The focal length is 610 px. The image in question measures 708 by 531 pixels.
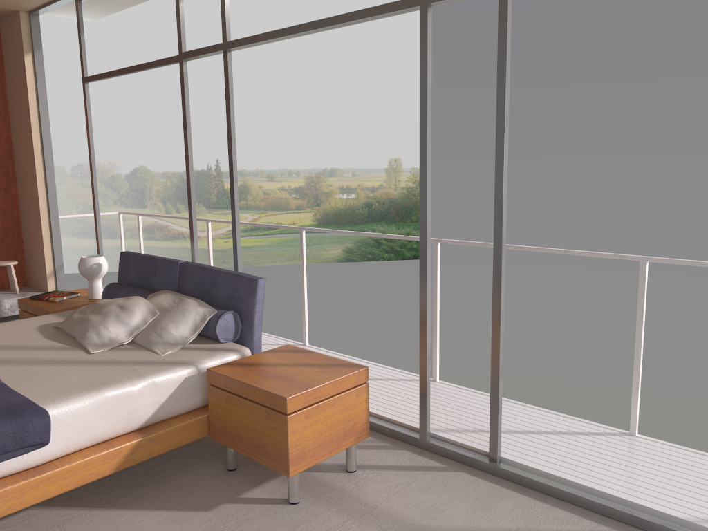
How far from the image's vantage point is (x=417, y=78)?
23.5 meters

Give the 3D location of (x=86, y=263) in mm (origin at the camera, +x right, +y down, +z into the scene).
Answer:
(-2080, -19, 4760)

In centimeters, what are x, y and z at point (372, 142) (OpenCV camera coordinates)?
(71, -476, 2367)

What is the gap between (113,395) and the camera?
2.91 m

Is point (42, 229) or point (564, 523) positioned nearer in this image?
point (564, 523)

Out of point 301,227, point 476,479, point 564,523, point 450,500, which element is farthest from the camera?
point 301,227

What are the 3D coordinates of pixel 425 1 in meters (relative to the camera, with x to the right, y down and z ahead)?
(0.36, -1.32, 3.05)

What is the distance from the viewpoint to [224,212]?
76.6 feet

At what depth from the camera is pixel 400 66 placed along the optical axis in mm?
23364

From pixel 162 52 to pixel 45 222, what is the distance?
57.6ft

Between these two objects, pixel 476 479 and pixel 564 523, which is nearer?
pixel 564 523

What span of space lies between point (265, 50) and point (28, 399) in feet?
71.0

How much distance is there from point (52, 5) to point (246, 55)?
1750 cm

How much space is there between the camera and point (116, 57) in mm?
21916

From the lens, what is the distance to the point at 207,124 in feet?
74.6

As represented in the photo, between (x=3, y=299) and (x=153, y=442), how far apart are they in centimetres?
423

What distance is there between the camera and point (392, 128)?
23696 mm

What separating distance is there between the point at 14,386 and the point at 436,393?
248 centimetres

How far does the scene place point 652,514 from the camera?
2.71 m

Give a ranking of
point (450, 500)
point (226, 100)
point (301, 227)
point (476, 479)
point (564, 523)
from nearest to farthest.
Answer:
point (564, 523) < point (450, 500) < point (476, 479) < point (226, 100) < point (301, 227)

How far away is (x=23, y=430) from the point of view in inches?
102

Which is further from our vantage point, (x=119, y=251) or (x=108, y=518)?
(x=119, y=251)

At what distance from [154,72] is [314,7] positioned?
6.32 metres
